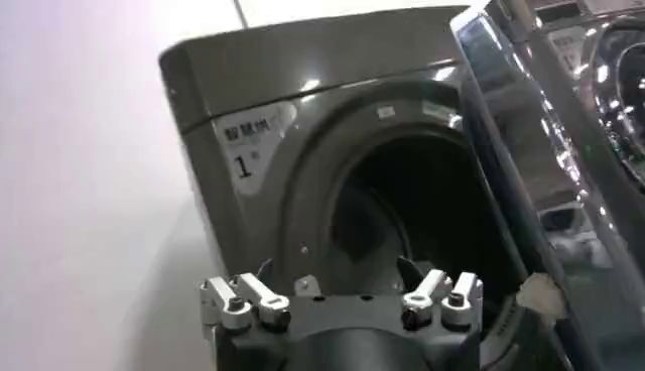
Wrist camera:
depth to the point at (384, 126): 56.6 cm.
the point at (259, 115) z distance from camera: 49.9 cm.
the point at (133, 19) distance from the point at (246, 117): 120.0 cm.
lens-to-point at (301, 89) distance: 52.9 cm.
farther from camera (the point at (65, 202) vs the point at (246, 117)): The point at (65, 202).
line length the point at (259, 115) to the point at (301, 89): 8.4 cm.
estimated 3D distance, the point at (384, 126) to the point at (38, 136): 118.8 cm.
